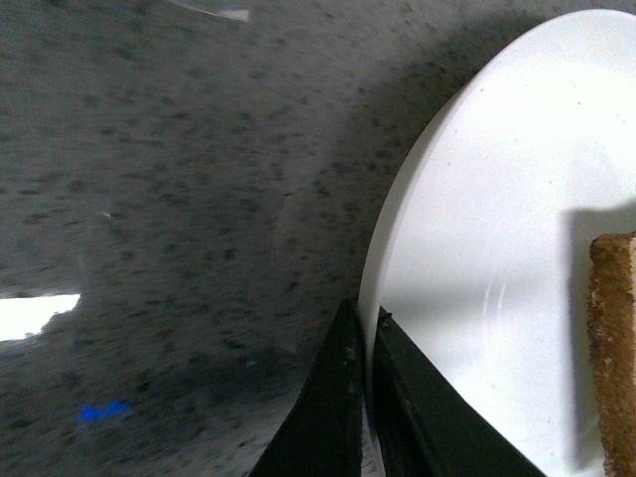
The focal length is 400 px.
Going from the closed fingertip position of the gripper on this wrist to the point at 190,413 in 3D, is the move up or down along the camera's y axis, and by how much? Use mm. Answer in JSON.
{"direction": "down", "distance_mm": 21}

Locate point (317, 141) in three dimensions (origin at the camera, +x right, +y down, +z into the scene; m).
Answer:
(0.000, -0.027, 0.104)

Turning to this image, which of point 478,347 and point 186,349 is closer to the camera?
point 186,349

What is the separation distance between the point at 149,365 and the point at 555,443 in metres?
0.14

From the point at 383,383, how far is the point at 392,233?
0.101 ft

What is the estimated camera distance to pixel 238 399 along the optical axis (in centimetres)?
9.8

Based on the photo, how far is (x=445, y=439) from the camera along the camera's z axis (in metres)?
0.06

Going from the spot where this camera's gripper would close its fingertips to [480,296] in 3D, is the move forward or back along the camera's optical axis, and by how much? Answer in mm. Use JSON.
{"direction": "forward", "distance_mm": 19}

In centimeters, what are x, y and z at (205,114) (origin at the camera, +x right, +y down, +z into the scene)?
(-2.6, -3.0, 9.0)

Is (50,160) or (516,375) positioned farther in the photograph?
(516,375)

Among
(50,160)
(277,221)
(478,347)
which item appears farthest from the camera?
(478,347)

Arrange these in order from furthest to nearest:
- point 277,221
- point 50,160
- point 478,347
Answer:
point 478,347, point 277,221, point 50,160

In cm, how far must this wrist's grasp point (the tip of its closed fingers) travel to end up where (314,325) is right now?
1.2

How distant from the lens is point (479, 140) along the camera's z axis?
4.60 inches

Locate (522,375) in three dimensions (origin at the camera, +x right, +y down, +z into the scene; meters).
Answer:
(0.068, 0.044, 0.132)

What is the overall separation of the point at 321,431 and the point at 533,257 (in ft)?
0.34

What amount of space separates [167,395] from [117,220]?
0.04 meters

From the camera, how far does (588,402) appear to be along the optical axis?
0.15 meters

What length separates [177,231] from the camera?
0.293 feet

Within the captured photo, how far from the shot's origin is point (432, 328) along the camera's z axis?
0.370ft

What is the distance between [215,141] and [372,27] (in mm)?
56

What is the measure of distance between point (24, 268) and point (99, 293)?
0.047ft

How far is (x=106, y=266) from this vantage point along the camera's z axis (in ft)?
0.27

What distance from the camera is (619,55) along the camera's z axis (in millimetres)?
130

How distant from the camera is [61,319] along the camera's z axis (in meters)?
0.08

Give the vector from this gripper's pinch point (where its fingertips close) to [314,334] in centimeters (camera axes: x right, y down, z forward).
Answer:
(-1.1, 0.6, 0.4)

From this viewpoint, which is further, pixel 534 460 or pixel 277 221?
pixel 534 460
